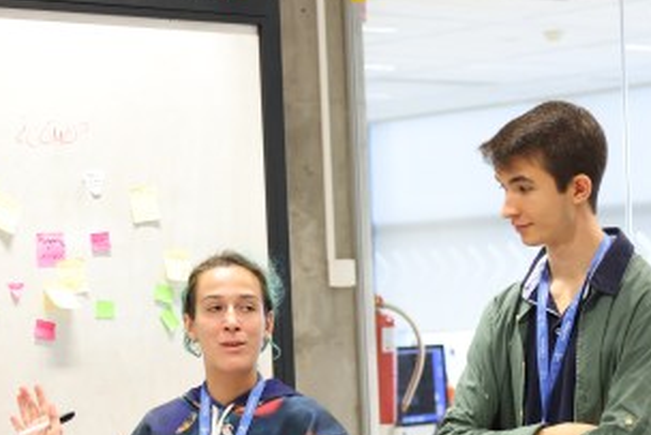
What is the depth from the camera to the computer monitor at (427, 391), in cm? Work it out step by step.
Edges: (428, 344), (429, 425)
Physical size across the line of sight ≈ 27.4 cm
Apparent size = √((429 − 428)² + (425 − 344)²) = 81 px
Focal length ≈ 1840 px
Distance = focal length × physical size ÷ apparent size = 1840 × 27.4 ÷ 81 = 622.4 cm
